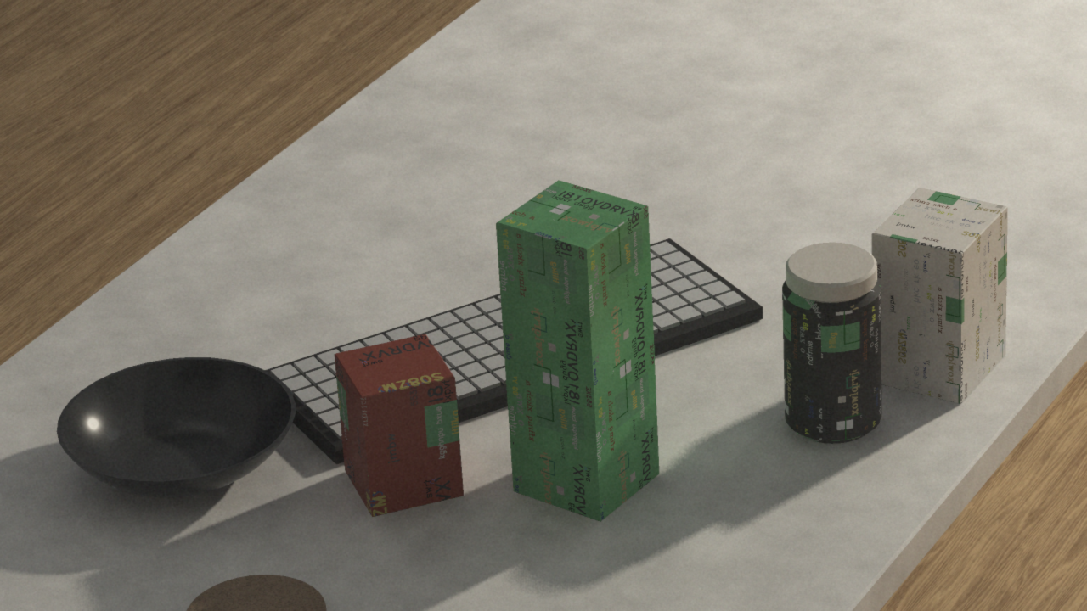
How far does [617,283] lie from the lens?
7.787 feet

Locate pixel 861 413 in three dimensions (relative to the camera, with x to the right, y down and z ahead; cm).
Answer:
(22.2, 7.6, 249.5)

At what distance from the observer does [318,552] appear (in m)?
2.420

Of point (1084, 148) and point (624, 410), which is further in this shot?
point (1084, 148)

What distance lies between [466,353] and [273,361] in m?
0.150

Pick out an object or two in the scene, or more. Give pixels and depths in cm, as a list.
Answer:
- jar (832, 343): 246.1 cm
- box (399, 424): 242.8 cm

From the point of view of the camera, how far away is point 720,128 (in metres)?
2.943

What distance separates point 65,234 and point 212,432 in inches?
65.55

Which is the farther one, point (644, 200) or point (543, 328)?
point (644, 200)

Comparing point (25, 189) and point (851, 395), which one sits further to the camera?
point (25, 189)

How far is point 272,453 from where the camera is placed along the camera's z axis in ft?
8.163

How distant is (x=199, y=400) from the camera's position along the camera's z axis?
257.3cm

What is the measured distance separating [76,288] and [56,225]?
0.528ft

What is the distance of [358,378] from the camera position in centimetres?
242.9

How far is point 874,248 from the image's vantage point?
2.521 meters

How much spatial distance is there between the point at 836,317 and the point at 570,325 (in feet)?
0.656

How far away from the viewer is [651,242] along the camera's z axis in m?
2.779

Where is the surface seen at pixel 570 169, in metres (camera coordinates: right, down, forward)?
(0.022, -0.110, 2.894)
